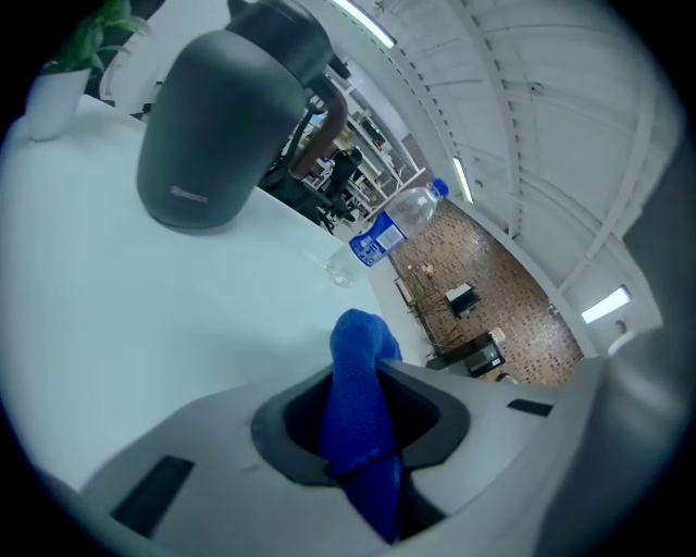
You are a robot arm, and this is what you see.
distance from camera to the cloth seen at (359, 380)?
0.07 metres

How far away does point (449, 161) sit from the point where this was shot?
3.06 metres

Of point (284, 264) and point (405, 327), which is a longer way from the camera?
point (405, 327)

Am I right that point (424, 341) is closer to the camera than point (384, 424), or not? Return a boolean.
false

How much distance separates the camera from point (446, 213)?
3.97 metres

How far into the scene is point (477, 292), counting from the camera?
2.95 metres

